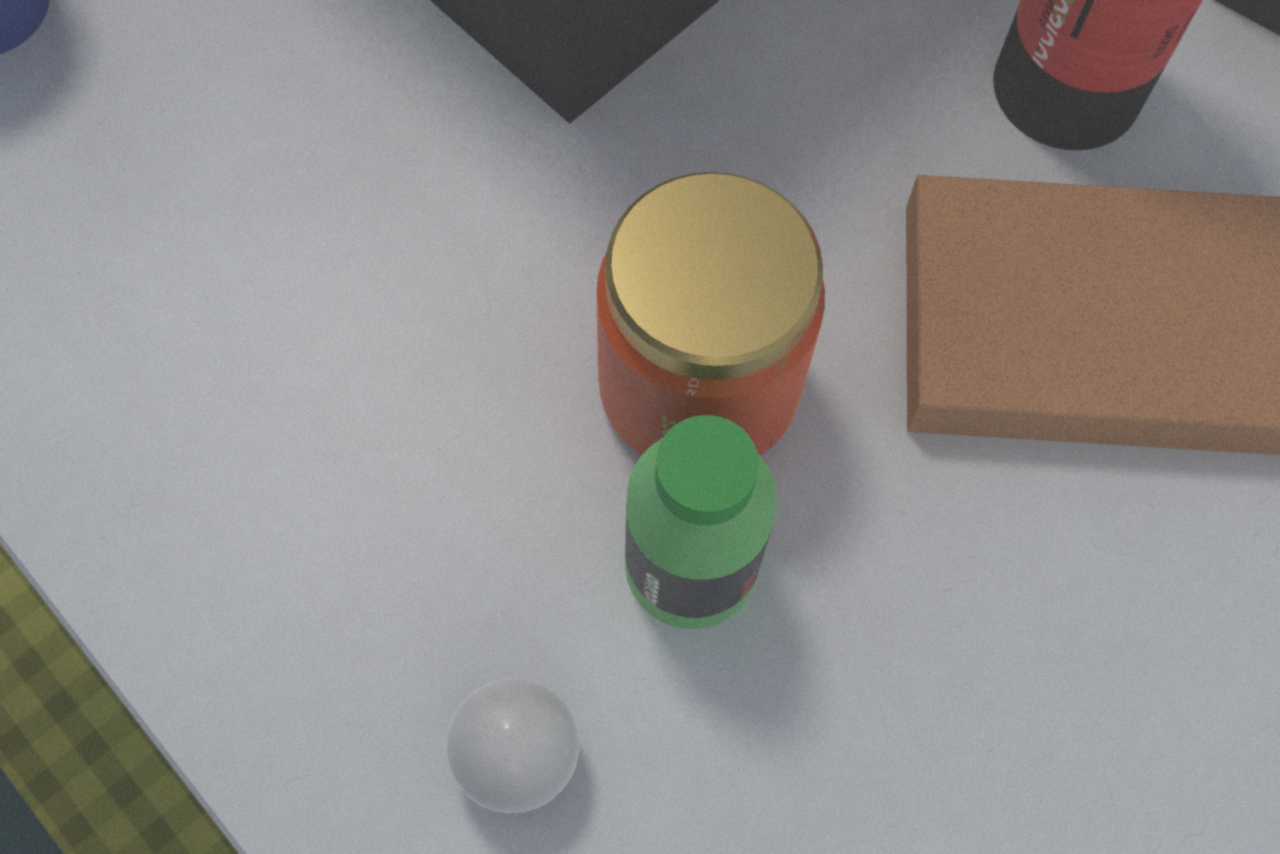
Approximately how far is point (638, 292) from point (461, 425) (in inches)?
4.47

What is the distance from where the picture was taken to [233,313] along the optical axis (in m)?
0.581

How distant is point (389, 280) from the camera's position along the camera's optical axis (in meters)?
0.587

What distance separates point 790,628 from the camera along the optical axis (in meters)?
0.539

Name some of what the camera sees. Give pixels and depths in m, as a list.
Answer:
- bottle [698,523]: 0.459 m

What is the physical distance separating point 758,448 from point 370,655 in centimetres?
15.2

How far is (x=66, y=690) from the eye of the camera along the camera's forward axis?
1.419 meters

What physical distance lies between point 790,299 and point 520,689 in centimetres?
14.9

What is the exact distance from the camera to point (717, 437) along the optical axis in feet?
1.498

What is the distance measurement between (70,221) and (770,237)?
0.280m

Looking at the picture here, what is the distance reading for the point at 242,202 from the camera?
1.964 ft

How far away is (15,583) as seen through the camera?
1.456m

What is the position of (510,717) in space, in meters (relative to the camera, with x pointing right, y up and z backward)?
(-0.040, -0.090, -0.483)

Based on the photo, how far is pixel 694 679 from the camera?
20.93 inches

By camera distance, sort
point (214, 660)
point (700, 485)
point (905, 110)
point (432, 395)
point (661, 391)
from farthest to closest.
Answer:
1. point (905, 110)
2. point (432, 395)
3. point (214, 660)
4. point (661, 391)
5. point (700, 485)

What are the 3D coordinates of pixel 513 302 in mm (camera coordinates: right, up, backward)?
(-48, 47, -584)

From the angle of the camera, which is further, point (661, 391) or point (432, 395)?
point (432, 395)

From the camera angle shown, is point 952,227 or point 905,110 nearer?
point 952,227
